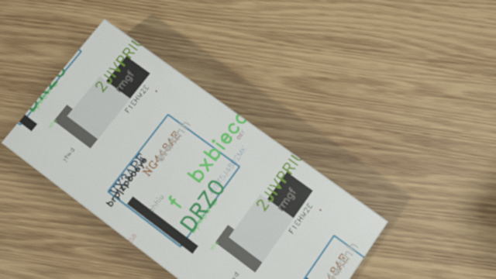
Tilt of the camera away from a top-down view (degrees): 10
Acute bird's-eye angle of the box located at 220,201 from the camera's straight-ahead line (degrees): 54
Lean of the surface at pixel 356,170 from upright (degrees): 90
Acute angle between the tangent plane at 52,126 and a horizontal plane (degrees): 0
